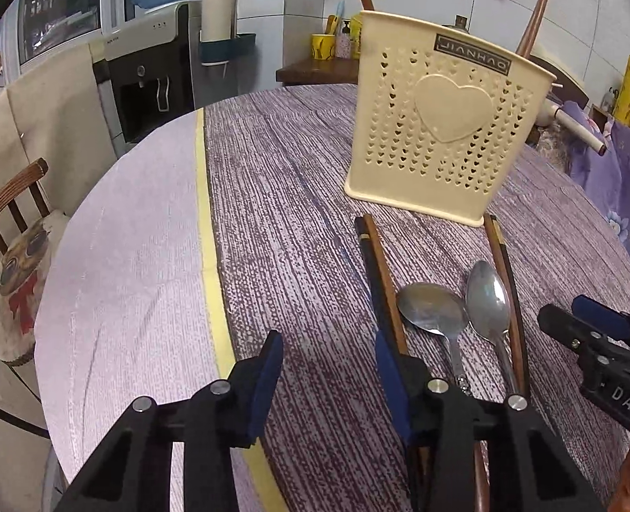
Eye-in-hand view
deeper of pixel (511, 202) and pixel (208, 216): pixel (511, 202)
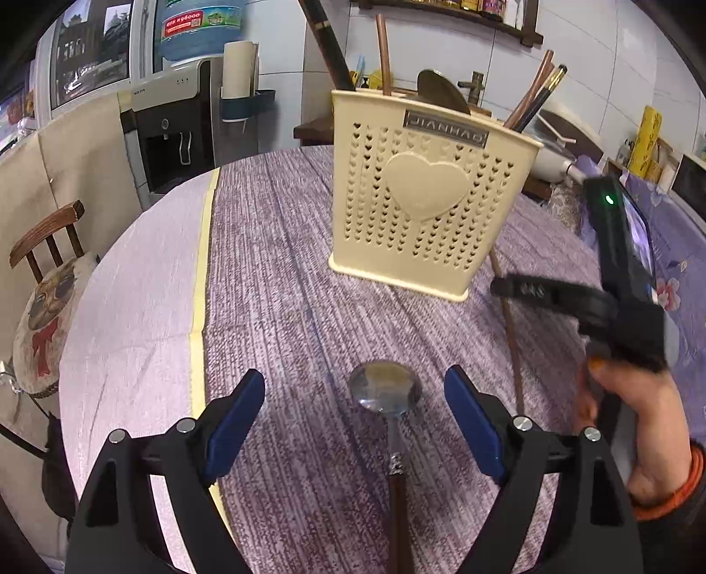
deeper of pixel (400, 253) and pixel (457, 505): pixel (400, 253)
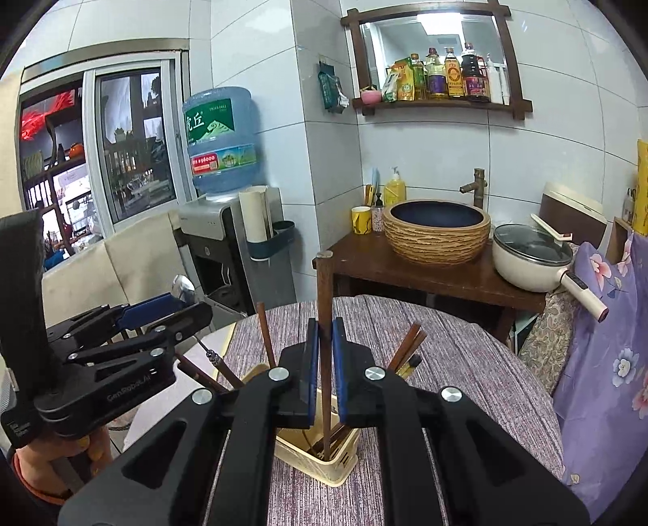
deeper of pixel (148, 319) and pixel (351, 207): pixel (351, 207)
